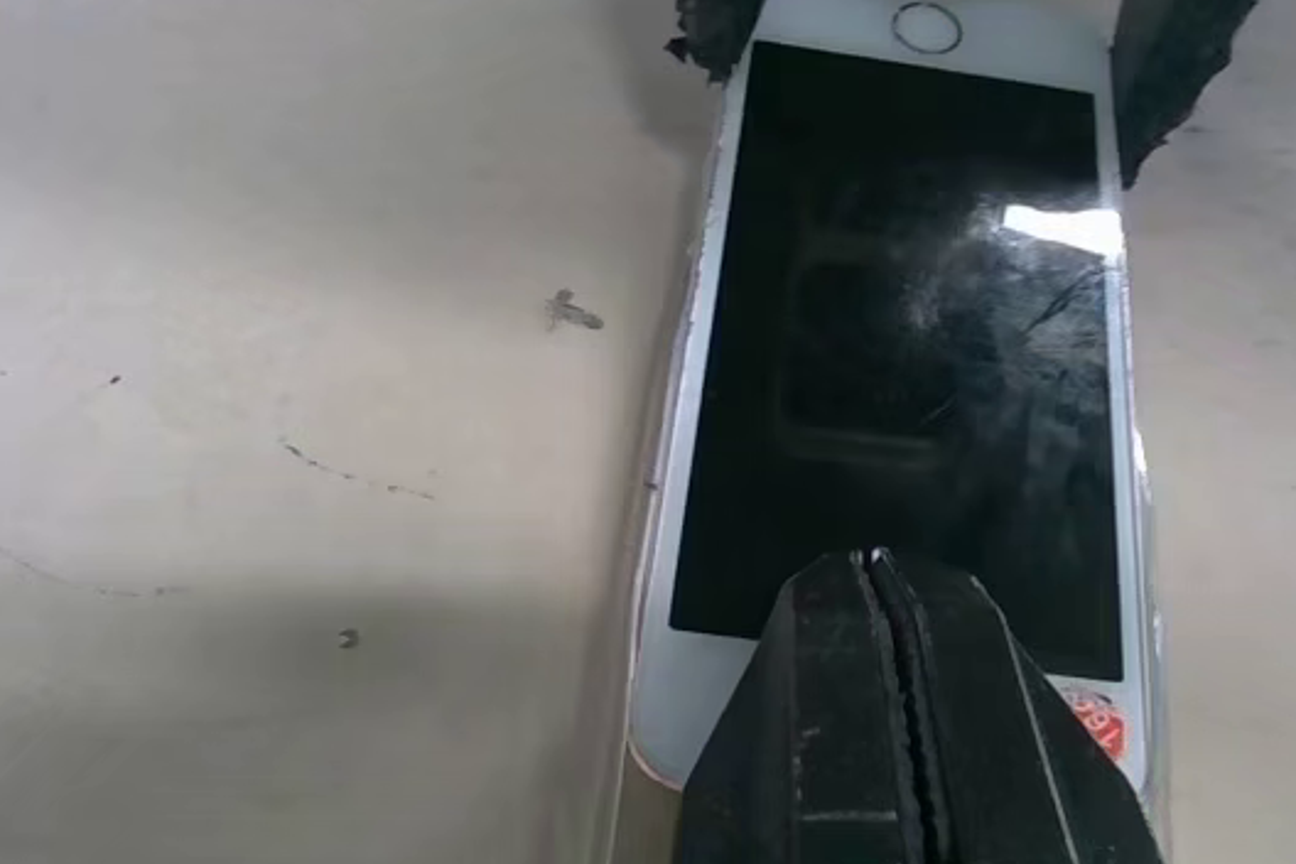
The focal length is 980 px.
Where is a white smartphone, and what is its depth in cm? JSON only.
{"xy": [904, 362], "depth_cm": 11.7}
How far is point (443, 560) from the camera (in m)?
0.106
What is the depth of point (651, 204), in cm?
13.4
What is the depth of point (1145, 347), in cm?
13.3
